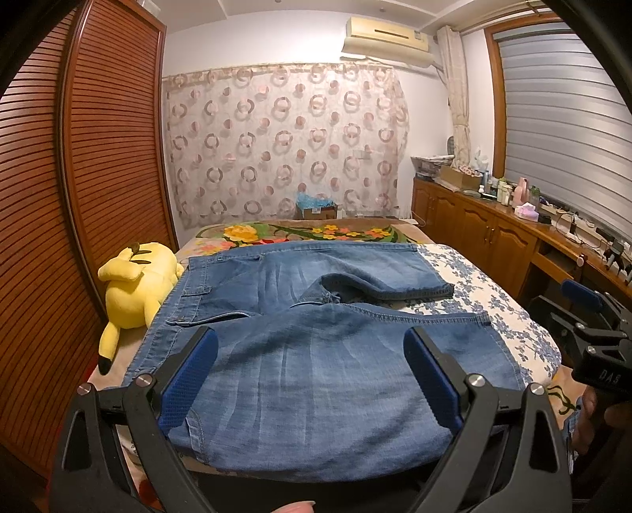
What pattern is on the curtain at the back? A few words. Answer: Rings and dots
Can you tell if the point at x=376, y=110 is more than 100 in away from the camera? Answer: no
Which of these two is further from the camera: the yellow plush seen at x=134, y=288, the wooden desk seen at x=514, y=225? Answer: wooden desk
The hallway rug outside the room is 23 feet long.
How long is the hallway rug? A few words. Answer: 23 feet
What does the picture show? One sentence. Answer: A bedroom where a pair of blue jeans lies spread out in front of a gripper, with a yellow plush toy to the left and wooden cabinets to the right.
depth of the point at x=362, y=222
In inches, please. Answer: 61.5
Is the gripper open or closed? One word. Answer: Open
